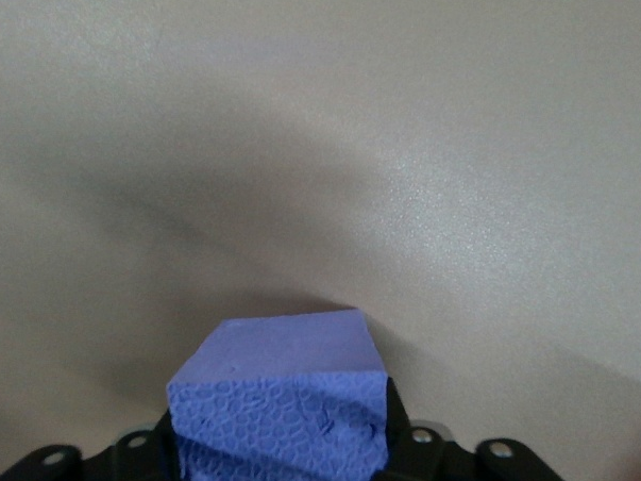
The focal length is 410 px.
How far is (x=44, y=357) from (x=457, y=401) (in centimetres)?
18.0

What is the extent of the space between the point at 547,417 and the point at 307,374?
125 millimetres

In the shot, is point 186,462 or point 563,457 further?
point 563,457

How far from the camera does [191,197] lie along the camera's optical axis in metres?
0.168

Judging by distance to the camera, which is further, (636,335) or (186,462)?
(636,335)

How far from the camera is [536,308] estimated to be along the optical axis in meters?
0.171

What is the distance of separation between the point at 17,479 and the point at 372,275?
0.126 metres

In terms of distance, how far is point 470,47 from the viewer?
16.0 centimetres

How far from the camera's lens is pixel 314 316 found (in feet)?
0.550

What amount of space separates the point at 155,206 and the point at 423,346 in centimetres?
12.6

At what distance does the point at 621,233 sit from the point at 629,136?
3.9 cm

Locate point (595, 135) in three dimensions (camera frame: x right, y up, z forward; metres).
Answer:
(0.109, 0.042, 0.162)

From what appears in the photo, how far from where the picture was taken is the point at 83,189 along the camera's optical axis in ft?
0.552

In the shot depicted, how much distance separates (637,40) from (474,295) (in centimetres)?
11.6

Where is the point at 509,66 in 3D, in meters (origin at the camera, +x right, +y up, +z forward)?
(0.074, 0.068, 0.160)

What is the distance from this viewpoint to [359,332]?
0.477 ft

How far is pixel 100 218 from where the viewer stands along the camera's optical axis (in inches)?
6.66

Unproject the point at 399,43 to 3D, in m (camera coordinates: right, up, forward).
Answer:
(0.031, 0.077, 0.160)

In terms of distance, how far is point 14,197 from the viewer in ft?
0.554

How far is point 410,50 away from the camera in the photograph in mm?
160

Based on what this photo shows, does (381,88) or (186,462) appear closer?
(186,462)
